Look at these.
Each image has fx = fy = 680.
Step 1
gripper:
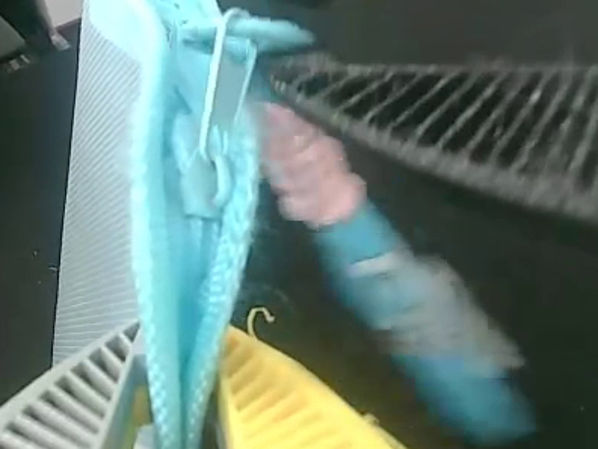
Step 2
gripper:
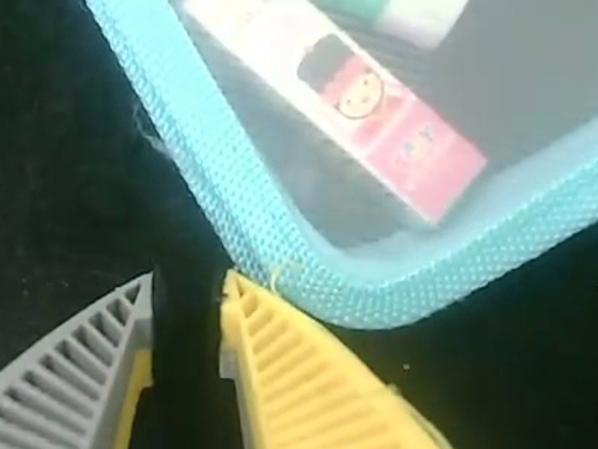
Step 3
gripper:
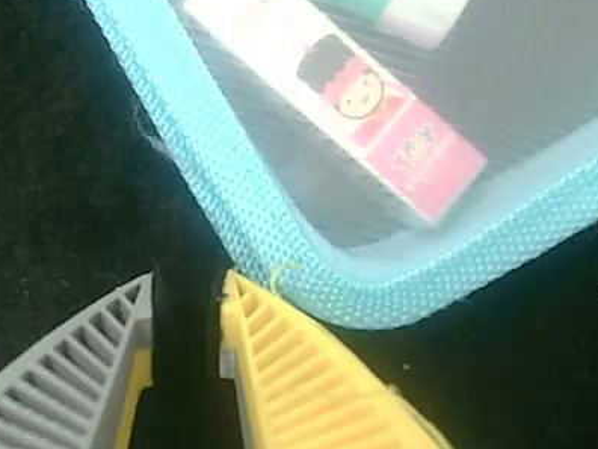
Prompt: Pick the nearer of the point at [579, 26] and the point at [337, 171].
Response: point at [337, 171]

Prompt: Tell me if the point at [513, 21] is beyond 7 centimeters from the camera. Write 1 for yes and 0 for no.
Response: 1

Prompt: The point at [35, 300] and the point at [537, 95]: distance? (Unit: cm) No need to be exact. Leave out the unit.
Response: 14

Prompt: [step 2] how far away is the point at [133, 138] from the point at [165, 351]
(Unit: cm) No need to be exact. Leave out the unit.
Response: 5

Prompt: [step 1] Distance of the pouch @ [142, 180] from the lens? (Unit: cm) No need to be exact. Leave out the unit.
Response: 11

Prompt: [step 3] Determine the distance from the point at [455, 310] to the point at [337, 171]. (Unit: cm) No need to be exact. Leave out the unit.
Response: 4

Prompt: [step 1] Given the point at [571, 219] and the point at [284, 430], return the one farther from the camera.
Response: point at [571, 219]

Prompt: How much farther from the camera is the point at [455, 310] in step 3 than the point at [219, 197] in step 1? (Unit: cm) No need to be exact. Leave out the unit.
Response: 3

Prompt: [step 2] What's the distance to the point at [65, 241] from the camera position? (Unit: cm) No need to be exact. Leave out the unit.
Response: 16

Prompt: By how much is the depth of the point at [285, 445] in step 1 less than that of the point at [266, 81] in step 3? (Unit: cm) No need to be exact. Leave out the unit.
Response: 7

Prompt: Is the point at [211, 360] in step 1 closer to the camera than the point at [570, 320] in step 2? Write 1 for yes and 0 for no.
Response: 1

